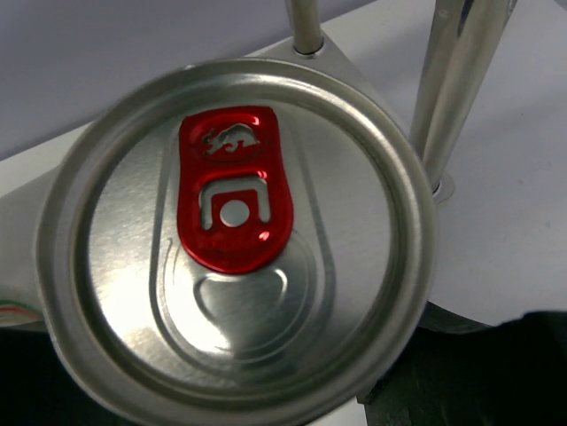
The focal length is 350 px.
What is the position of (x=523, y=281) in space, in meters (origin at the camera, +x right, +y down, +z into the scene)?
(0.175, 0.053, 0.259)

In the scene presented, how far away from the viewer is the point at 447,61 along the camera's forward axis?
0.438 ft

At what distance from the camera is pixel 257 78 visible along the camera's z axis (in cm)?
8.8

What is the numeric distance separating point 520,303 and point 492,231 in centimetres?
5.8

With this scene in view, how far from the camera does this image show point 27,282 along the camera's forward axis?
26.2 centimetres

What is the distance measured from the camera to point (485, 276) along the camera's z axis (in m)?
0.265

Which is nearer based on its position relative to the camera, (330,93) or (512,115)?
(330,93)

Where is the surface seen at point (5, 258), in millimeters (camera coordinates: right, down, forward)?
(-227, 38, 274)

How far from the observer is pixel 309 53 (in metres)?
0.301

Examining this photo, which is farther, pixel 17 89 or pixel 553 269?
pixel 17 89

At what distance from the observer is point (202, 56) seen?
15.37 inches

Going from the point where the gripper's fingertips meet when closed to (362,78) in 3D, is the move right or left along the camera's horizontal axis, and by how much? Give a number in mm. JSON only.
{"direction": "right", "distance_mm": 64}

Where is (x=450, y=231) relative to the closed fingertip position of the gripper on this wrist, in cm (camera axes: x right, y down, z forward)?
(13.6, -0.2, 13.4)

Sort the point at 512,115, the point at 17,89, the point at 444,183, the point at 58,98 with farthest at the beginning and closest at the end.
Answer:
the point at 58,98 > the point at 17,89 > the point at 512,115 > the point at 444,183

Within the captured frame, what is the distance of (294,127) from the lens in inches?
3.39

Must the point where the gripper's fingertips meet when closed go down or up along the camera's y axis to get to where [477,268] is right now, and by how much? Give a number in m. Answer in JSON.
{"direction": "down", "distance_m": 0.026}

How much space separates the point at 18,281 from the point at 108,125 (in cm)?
25.6

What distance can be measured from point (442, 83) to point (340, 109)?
8.3cm

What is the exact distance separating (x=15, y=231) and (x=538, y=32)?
521mm

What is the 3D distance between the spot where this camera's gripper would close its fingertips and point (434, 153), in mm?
103

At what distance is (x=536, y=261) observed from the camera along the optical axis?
0.263m

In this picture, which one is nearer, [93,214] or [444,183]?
[93,214]

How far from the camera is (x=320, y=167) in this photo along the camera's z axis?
8.1cm

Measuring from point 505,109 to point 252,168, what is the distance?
1.080ft

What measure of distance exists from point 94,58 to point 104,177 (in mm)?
347

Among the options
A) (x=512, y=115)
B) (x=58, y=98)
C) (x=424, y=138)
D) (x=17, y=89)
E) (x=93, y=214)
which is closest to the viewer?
(x=93, y=214)

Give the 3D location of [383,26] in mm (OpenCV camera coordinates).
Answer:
(104, -207, 387)
